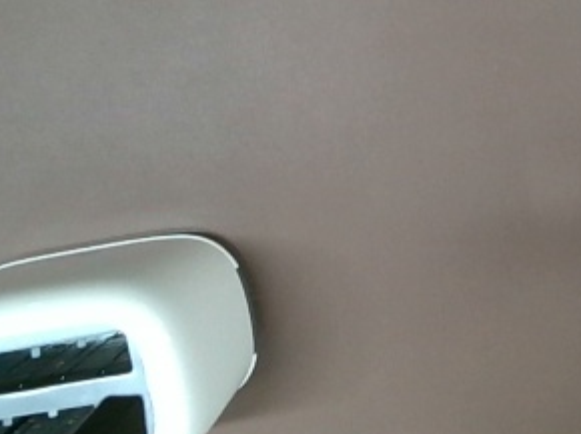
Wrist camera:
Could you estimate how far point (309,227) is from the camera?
62.3 cm

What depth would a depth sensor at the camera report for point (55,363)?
53.5 cm

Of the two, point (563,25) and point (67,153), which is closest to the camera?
point (563,25)

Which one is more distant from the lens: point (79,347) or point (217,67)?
point (217,67)

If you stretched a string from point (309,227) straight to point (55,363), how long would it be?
20.4 cm

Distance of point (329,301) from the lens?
63.0 cm

